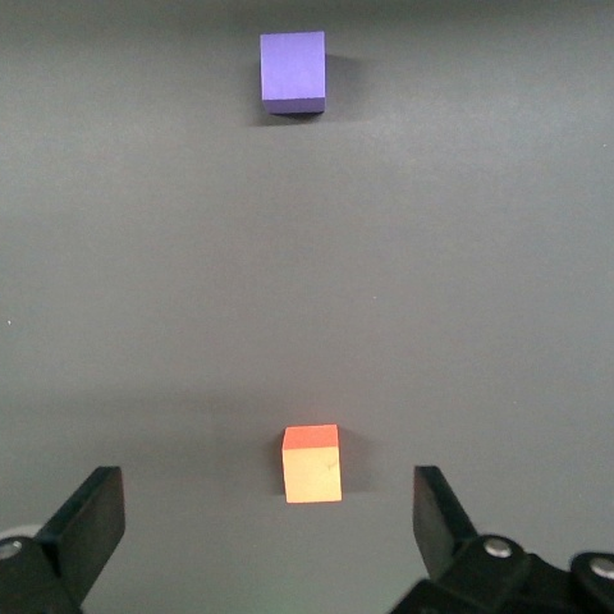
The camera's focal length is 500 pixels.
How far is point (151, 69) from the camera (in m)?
0.533
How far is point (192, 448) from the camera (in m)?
0.598
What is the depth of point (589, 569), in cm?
9.5
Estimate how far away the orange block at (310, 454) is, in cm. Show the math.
True size ~ 8.2 cm
Opposite edges: (309, 427), (313, 502)
Size in the image = sqrt((313 - 309)**2 + (502 - 427)**2) = 75 px
Depth = focal length * true size / size in the image = 500 * 8.2 / 75 = 54.7 cm
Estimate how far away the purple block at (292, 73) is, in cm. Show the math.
True size ~ 7.3 cm
Opposite edges: (292, 34), (294, 113)
Size in the image = sqrt((294 - 292)**2 + (113 - 34)**2) = 79 px
Depth = focal length * true size / size in the image = 500 * 7.3 / 79 = 46.2 cm
